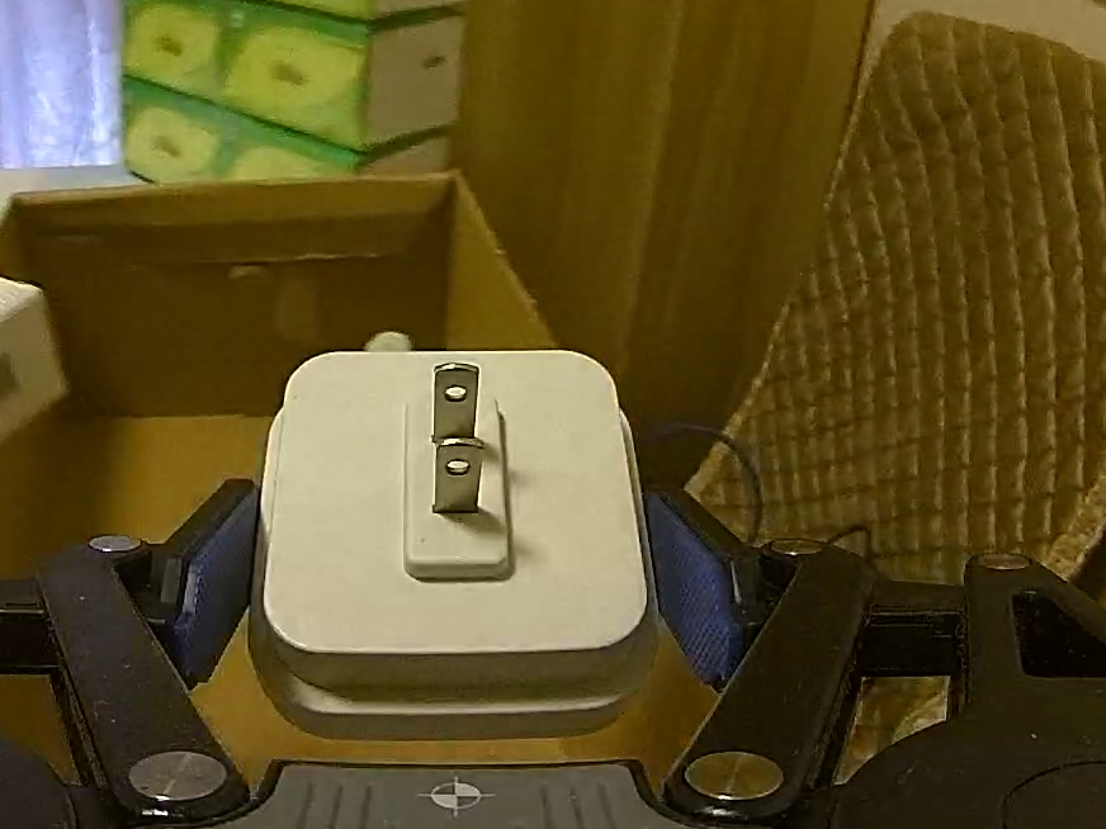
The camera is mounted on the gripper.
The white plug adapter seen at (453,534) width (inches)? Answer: ~2.0 inches.
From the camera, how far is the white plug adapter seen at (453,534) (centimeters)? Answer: ~12.0 centimeters.
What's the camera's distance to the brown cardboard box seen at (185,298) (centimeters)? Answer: ~44.4 centimeters.
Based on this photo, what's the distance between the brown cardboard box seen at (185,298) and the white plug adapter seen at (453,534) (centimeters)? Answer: ~34.9 centimeters.
